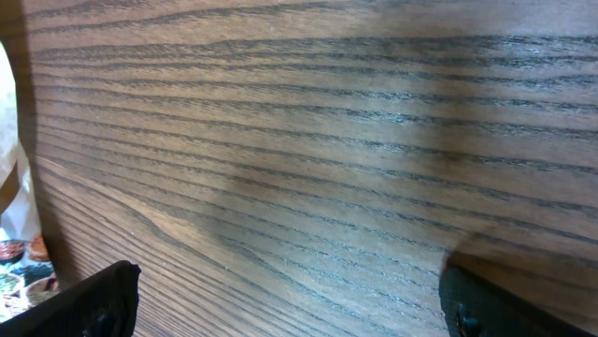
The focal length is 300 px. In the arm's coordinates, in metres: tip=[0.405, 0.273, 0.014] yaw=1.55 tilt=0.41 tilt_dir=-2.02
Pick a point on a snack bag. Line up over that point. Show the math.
Snack bag: at (28, 279)
Where the gripper would land: (316, 247)
Offset right in the image ≈ -0.187 m
Offset up in the image ≈ -0.060 m
Image right, in the arm's axes = (cos(yaw), sin(yaw)) = (cos(1.55), sin(1.55)) = (0.021, 1.000)
Image up, in the arm's axes = (-sin(yaw), cos(yaw)) = (-1.000, 0.021)
Move = offset right · image right + offset up · image up = -0.187 · (0.021, 1.000) + (-0.060) · (-1.000, 0.021) = (0.056, -0.188) m
New position = tip + move = (0.405, 0.273) + (0.056, -0.188) = (0.461, 0.085) m
Distance to move = √(0.056² + (-0.188)²) = 0.196 m
Lined up before the move (within 0.02 m)? 0.196 ≥ 0.02, so no
